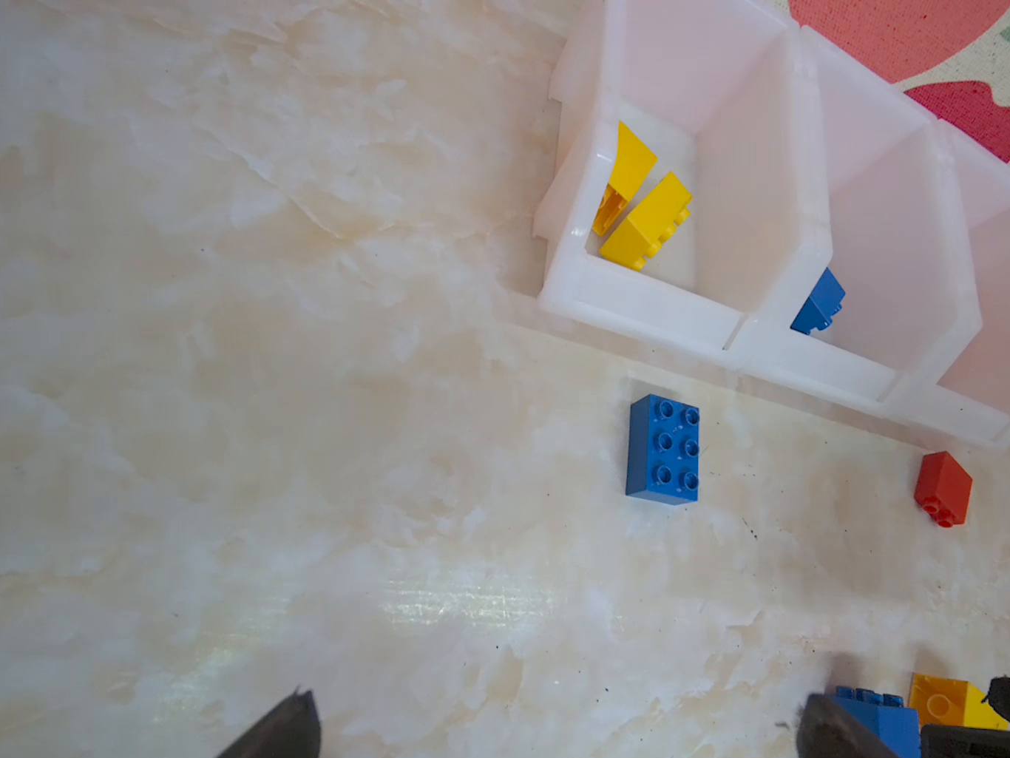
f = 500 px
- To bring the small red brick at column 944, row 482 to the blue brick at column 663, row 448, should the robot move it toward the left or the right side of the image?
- Left.
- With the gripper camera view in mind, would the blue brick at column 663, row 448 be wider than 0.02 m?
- Yes.
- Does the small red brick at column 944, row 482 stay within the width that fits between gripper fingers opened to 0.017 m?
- No.
